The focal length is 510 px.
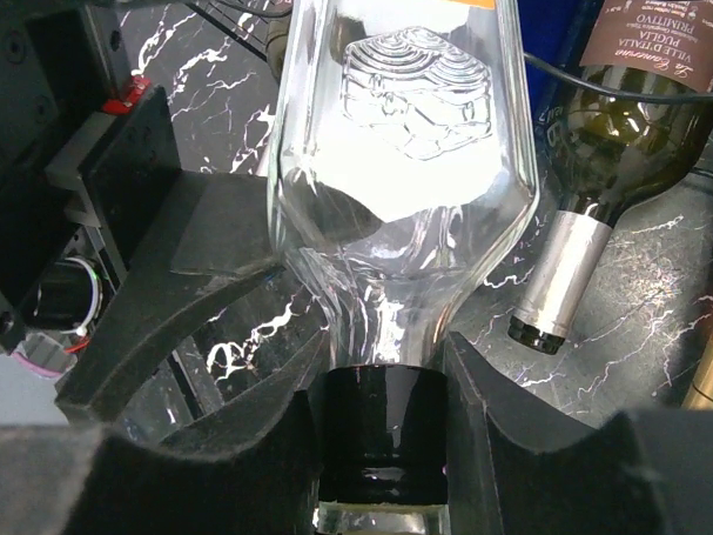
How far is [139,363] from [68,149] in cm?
6.5

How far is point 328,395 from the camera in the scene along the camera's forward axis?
121 mm

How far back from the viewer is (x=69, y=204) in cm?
15.3

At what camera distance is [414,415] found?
0.113 meters

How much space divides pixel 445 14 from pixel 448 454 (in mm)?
106

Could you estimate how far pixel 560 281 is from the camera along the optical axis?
0.238 metres

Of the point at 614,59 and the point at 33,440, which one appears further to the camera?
the point at 614,59

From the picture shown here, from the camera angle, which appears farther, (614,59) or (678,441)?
(614,59)

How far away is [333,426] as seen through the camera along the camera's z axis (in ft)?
0.383

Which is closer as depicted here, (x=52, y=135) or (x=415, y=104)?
(x=415, y=104)

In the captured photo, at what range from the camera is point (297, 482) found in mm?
90

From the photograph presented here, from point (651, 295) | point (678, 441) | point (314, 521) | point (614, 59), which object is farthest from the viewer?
point (651, 295)

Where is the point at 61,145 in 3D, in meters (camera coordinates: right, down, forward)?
(-0.081, -0.034, 0.147)

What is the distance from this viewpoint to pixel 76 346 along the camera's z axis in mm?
470

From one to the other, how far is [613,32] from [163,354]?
22.4 centimetres

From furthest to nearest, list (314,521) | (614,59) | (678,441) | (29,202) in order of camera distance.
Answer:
1. (614,59)
2. (29,202)
3. (314,521)
4. (678,441)

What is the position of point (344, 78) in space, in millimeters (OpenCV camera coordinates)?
(-2, -44, 119)

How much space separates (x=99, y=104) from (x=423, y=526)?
0.487 feet

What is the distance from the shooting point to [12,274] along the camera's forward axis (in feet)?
0.447

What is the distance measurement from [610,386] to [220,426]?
262 millimetres

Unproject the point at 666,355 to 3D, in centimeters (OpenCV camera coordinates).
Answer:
(17.1, 4.8, 26.6)

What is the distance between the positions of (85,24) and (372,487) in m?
0.142

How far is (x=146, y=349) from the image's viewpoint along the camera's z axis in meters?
0.160
